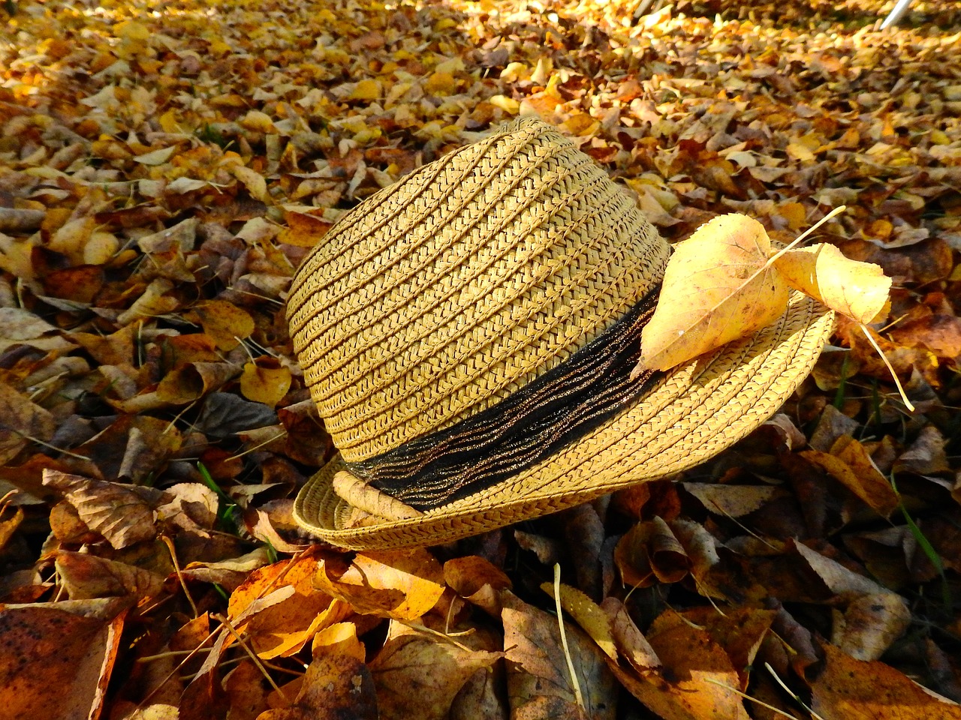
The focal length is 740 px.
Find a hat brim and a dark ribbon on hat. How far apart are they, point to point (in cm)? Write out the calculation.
Hat brim: at (613, 446), depth ≈ 33.4 cm
Dark ribbon on hat: at (519, 421), depth ≈ 34.7 cm
Difference in the image plane ≈ 4.3 cm
Depth difference = 34.7 - 33.4 = 1.3 cm
Straight-line distance = √(difference in the image plane² + depth difference²) = √(4.3² + 1.3²) = 4.5 cm
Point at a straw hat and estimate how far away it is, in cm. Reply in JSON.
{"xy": [507, 349], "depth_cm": 33.7}
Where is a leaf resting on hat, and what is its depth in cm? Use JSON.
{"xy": [747, 290], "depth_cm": 33.1}
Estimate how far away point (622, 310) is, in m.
0.349
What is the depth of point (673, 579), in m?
0.384
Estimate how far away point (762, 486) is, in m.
0.439
